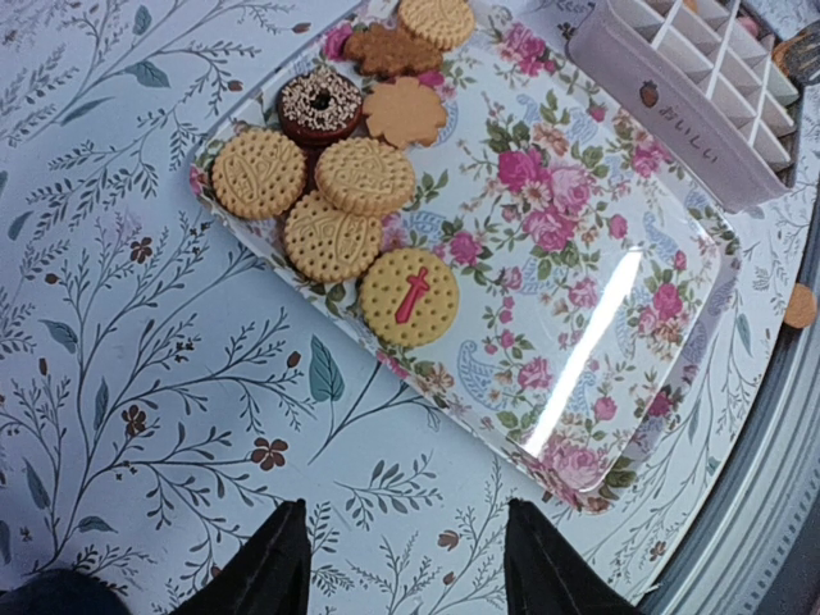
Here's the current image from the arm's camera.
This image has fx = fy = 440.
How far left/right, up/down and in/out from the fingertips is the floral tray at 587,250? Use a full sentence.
Getting the fingertips onto the floral tray requires moving 102 millimeters to the right, 13 millimeters up and 161 millimeters forward.
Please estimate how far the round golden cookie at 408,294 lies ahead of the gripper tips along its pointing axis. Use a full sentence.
Counting only the direction the gripper points, the round golden cookie at 408,294 is ahead of the jaw tips by 129 millimeters.
